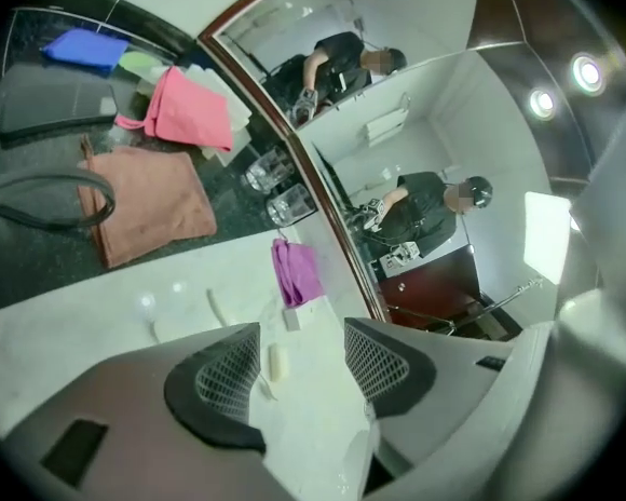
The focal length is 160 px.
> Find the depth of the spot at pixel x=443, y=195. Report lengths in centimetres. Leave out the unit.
84
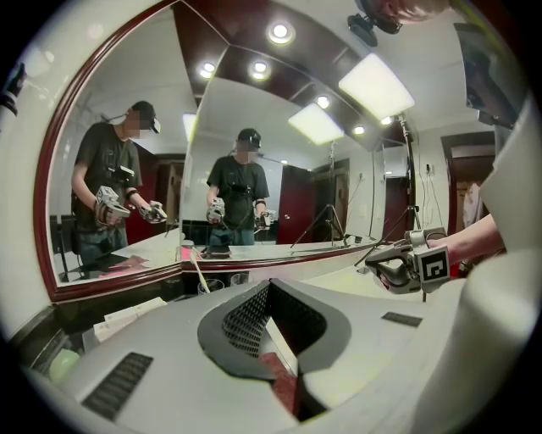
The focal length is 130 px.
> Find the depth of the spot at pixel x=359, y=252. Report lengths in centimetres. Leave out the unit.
76
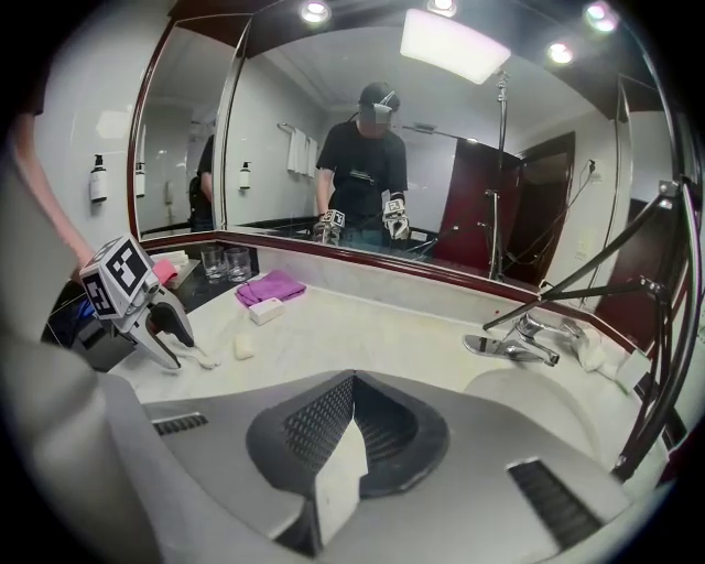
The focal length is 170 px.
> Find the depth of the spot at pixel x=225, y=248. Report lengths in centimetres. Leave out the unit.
53
